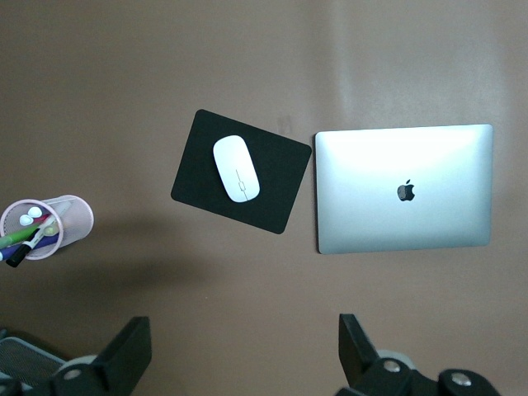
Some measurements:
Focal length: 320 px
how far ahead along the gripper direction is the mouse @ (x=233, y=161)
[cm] Close to 37.0 centimeters.
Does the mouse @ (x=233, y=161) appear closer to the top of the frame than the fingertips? Yes.
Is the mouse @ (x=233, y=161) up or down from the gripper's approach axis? Shift up.
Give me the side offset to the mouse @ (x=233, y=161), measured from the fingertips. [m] 0.044 meters to the left.
